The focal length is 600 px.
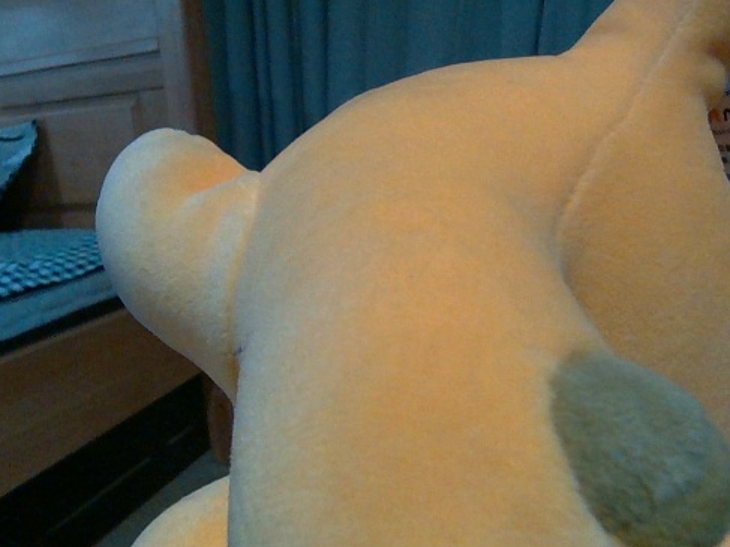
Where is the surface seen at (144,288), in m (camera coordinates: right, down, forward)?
(-0.044, 0.003, 0.117)

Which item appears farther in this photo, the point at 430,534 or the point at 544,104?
the point at 544,104

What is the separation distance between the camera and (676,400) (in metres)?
0.063

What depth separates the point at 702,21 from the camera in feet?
0.431

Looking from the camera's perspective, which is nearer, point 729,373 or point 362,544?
point 362,544

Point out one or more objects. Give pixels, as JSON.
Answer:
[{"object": "plush", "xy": [436, 354]}]

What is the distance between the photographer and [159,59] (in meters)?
1.070

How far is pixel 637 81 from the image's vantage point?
125 mm

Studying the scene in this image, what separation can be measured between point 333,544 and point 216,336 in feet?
0.175

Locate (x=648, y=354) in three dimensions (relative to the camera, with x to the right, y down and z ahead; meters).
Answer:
(0.054, 0.015, 0.114)

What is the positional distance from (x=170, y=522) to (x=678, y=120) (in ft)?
0.421

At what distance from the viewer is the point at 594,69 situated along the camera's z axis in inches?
4.94

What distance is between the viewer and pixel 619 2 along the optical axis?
0.463 ft

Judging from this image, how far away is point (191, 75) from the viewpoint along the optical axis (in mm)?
1056

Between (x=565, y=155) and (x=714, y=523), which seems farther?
(x=565, y=155)

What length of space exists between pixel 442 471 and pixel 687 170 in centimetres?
9.1

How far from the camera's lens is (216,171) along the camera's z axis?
130 mm

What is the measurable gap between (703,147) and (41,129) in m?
1.292
